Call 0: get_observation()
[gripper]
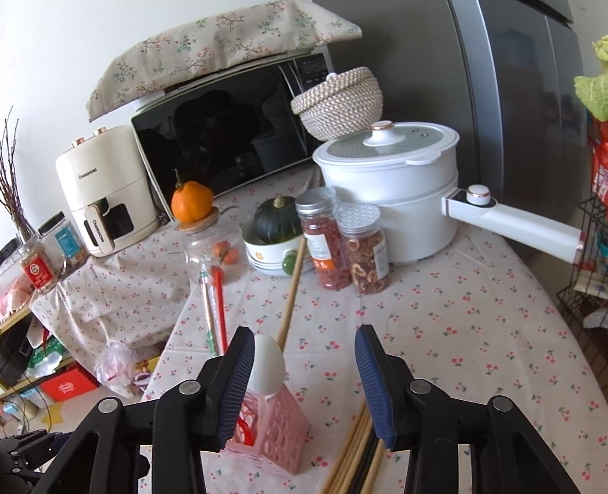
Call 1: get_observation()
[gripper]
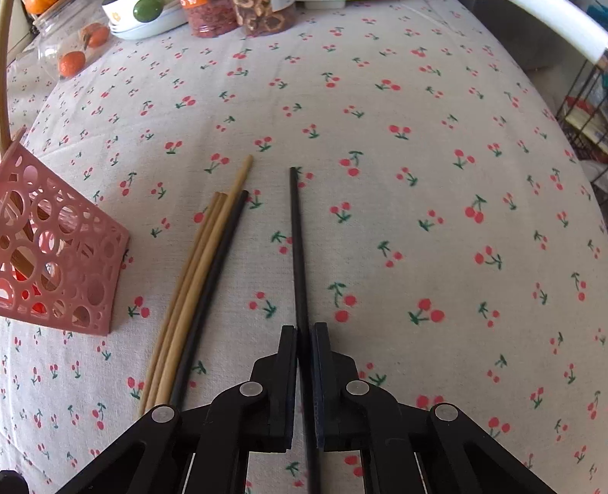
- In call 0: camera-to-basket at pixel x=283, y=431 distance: 20.8 cm
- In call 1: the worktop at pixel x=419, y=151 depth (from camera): 15.2 cm
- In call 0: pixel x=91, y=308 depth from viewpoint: 57.0 cm
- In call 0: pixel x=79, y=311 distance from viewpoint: 55.9 cm
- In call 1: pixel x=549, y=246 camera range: 12.3 cm
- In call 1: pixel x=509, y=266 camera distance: 12.4 cm
